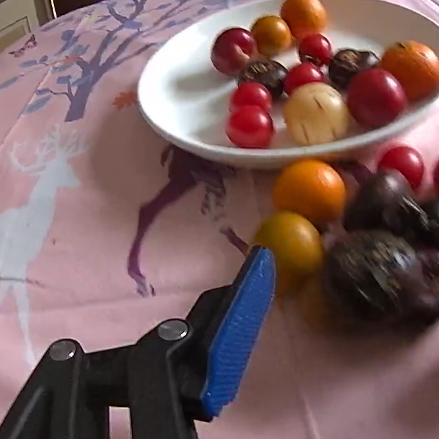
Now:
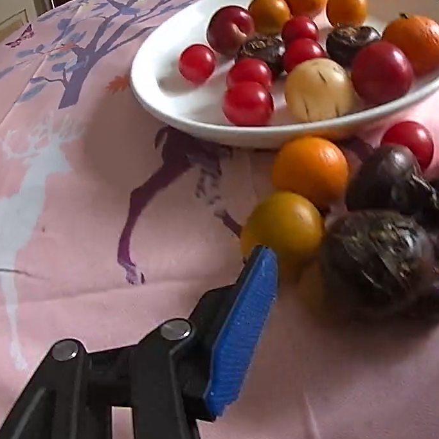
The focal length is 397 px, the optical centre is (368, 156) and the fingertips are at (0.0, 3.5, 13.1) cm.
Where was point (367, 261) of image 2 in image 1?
[361, 278]
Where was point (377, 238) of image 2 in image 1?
[370, 257]
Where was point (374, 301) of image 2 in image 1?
[367, 314]
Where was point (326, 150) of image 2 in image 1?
[324, 172]
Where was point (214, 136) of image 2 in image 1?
[217, 157]
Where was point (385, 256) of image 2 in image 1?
[378, 274]
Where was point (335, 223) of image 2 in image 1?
[332, 242]
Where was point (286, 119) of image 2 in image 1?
[286, 142]
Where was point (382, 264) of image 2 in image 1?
[375, 281]
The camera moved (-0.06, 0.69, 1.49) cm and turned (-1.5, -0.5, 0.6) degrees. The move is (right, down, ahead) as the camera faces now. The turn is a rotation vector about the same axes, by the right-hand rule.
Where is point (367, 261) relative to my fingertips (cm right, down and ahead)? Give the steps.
In image 1: (361, 278)
Lens distortion: small
Corrected for the turn = (361, 278) rotated by (1.5, 0.5, -0.6) degrees = (366, 267)
Disparity in y = 267 - 261 = 6 px, too small to triangulate
Depth ≈ 12.7 cm
Right of the camera = (x - centre x) · depth / focal length = (367 - 368) · 12.7 / 397 = 0.0 cm
Down from the camera = (y - centre y) · depth / focal length = (261 - 156) · 12.7 / 397 = 3.4 cm
From the fingertips = (right, down, depth) - fingertips = (0.0, 3.4, 12.7) - (0.0, 3.5, 13.1) = (0.0, -0.1, -0.4) cm
Would the fingertips close on that exact spot? yes
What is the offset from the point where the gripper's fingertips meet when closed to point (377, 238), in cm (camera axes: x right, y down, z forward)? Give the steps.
In image 1: (370, 257)
Lens distortion: small
Corrected for the turn = (370, 257) rotated by (1.5, 0.5, -0.6) degrees = (374, 246)
Disparity in y = 246 - 238 = 8 px, too small to triangulate
Depth ≈ 13.3 cm
Right of the camera = (x - centre x) · depth / focal length = (377 - 368) · 13.3 / 397 = 0.3 cm
Down from the camera = (y - centre y) · depth / focal length = (238 - 156) · 13.3 / 397 = 2.7 cm
From the fingertips = (right, down, depth) - fingertips = (0.3, 2.7, 13.3) - (0.0, 3.5, 13.1) = (0.3, -0.8, 0.2) cm
Would the fingertips close on that exact spot? yes
